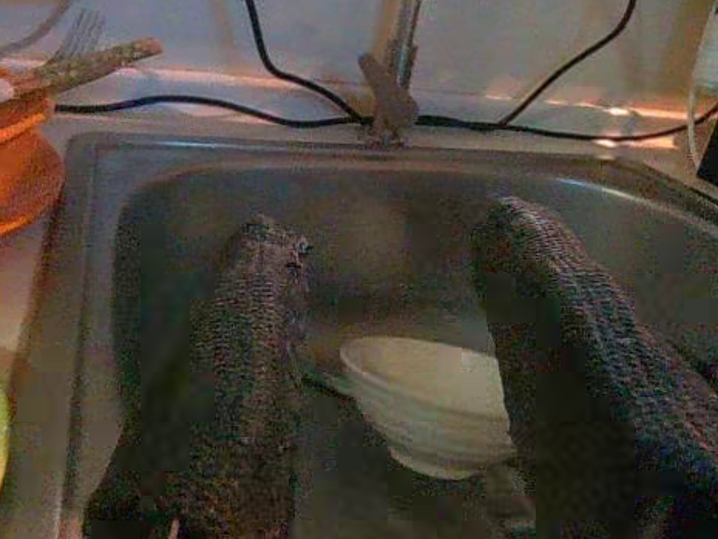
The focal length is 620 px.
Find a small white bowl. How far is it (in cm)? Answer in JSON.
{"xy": [442, 434], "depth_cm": 39.8}
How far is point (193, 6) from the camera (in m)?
0.490
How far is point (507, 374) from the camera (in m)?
0.083
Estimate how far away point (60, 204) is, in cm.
35.4
